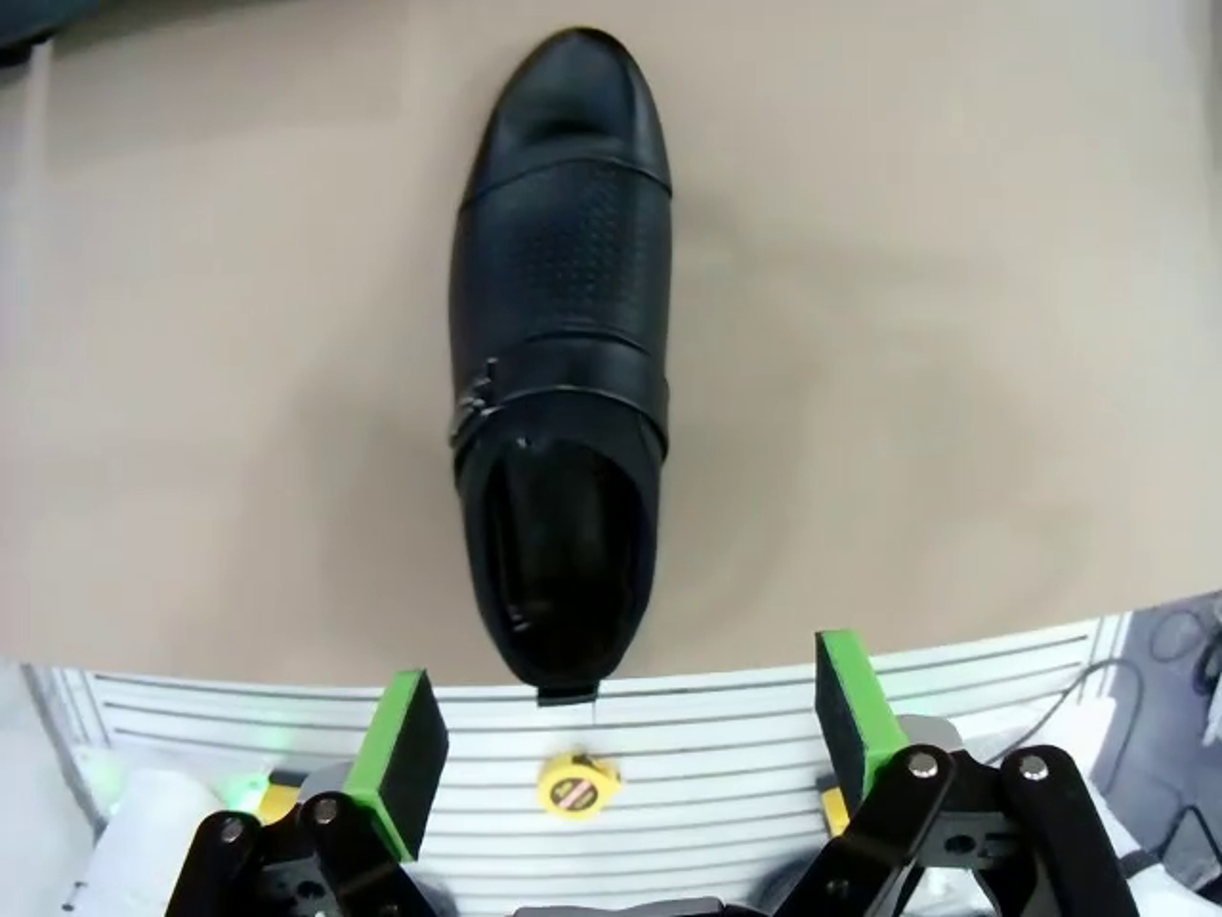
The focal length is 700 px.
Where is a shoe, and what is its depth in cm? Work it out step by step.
Position in the image: (562, 237)
Edges: (452, 363), (662, 367)
Span in pixels = sqrt((662 - 452)**2 + (367 - 363)**2) = 210 px
Actual span ~ 8.3 cm
Distance = focal length * actual span / span in pixels = 700 * 8.3 / 210 = 27.7 cm
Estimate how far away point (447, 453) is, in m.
0.322
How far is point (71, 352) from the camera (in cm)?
29.0
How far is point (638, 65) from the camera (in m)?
0.279
